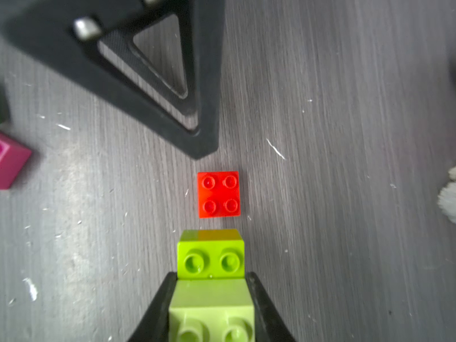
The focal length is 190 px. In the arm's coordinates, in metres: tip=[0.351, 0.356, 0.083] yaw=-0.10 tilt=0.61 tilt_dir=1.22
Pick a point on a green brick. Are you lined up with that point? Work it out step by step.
Green brick: pixel (212, 310)
Going straight down, the gripper lands at: (219, 281)
Gap right in the image ~ -0.007 m
Gap up in the image ~ -0.001 m
Image right, in the arm's axes = (cos(yaw), sin(yaw)) = (cos(-0.10), sin(-0.10)) = (0.995, -0.100)
Image up, in the arm's axes = (-sin(yaw), cos(yaw)) = (0.100, 0.995)
Move = gap right * image right + gap up * image up = -0.007 * (0.995, -0.100) + (-0.001) * (0.100, 0.995) = (-0.007, 0.000) m
Target = tip + move = (0.351, 0.356) + (-0.007, 0.000) = (0.344, 0.356) m
Length of the move = sqrt((-0.007)**2 + 0.000**2) = 0.007 m
Lined up (within 0.02 m)? 0.007 < 0.02, so yes
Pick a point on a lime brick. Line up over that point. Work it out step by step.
Lime brick: pixel (210, 251)
Going straight down, the gripper lands at: (219, 281)
Gap right in the image ~ -0.006 m
Gap up in the image ~ 0.016 m
Image right, in the arm's axes = (cos(yaw), sin(yaw)) = (cos(-0.10), sin(-0.10)) = (0.995, -0.100)
Image up, in the arm's axes = (-sin(yaw), cos(yaw)) = (0.100, 0.995)
Move = gap right * image right + gap up * image up = -0.006 * (0.995, -0.100) + 0.016 * (0.100, 0.995) = (-0.004, 0.017) m
Target = tip + move = (0.351, 0.356) + (-0.004, 0.017) = (0.347, 0.373) m
Length of the move = sqrt((-0.004)**2 + 0.017**2) = 0.017 m
Lined up before the move (within 0.02 m)? 0.017 < 0.02, so yes
